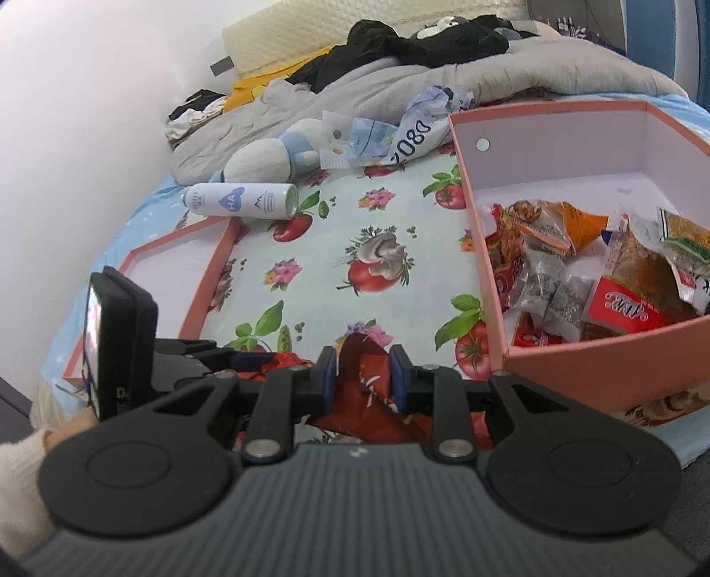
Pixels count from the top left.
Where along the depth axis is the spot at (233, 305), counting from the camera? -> 16.6 inches.
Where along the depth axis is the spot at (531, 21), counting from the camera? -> 43.8 inches.
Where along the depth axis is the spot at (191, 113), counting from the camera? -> 64.3 inches.
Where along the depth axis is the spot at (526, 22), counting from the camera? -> 43.8 inches.
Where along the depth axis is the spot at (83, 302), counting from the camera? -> 24.2 inches.
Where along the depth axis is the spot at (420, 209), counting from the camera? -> 17.4 inches.
